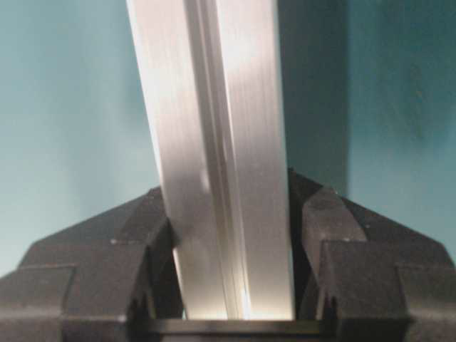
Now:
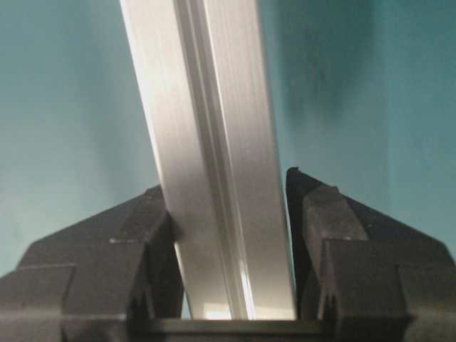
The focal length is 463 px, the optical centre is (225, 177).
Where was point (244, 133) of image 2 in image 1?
moved
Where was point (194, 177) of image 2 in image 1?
moved
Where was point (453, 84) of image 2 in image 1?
out of view
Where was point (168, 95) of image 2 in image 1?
moved
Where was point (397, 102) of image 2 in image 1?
out of view
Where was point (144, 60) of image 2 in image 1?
moved
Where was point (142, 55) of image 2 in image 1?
moved
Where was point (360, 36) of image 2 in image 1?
out of view
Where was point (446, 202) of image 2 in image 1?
out of view
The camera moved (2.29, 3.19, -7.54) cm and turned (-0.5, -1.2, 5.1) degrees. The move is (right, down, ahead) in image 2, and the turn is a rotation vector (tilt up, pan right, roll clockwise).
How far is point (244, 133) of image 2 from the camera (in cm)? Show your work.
Match in image 1: it moved, so can't triangulate
Estimated depth ≈ 11.0 cm
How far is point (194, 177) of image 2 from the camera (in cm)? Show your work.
Match in image 1: it moved, so can't triangulate
Estimated depth ≈ 11.3 cm
